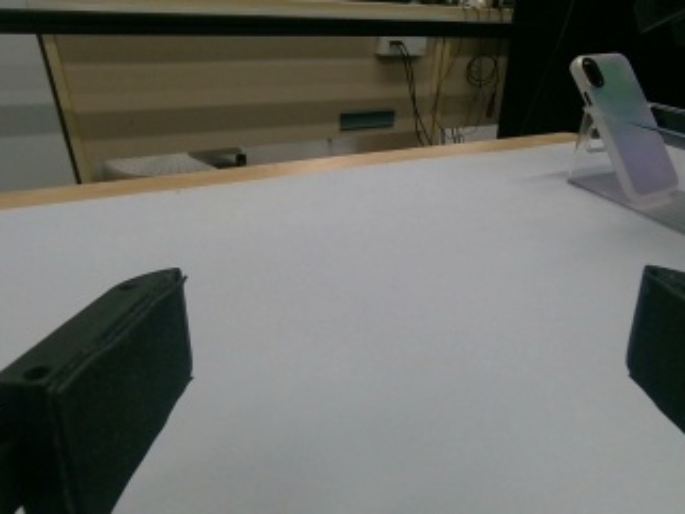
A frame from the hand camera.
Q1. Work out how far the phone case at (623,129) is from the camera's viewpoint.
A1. 406 mm.

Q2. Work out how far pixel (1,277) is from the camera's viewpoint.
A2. 280 mm.

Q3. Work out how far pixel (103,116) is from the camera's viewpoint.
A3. 1271 mm.

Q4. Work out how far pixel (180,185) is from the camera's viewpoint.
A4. 468 mm.

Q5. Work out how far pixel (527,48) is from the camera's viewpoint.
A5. 1352 mm.

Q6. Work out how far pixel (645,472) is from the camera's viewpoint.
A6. 174 mm.

